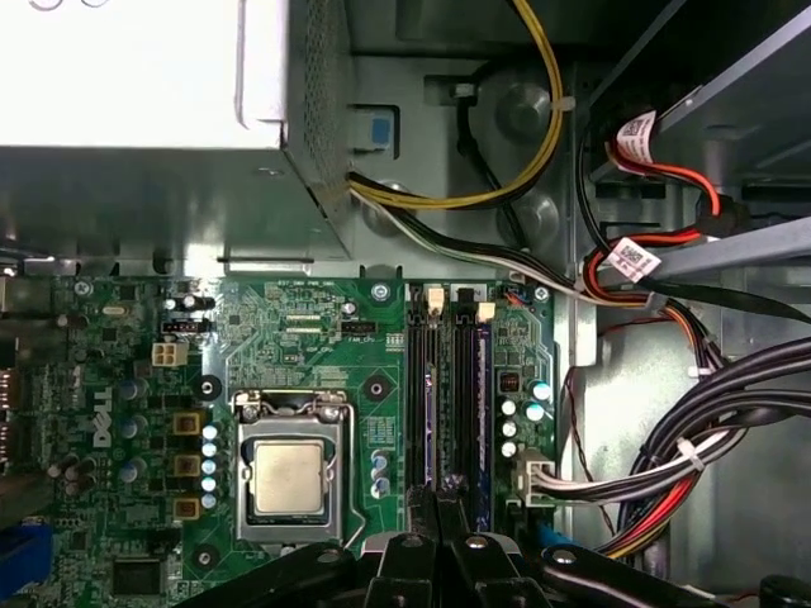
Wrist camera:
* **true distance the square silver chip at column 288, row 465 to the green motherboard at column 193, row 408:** 5.0 cm
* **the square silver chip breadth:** 3.1 cm
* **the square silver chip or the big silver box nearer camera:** The big silver box
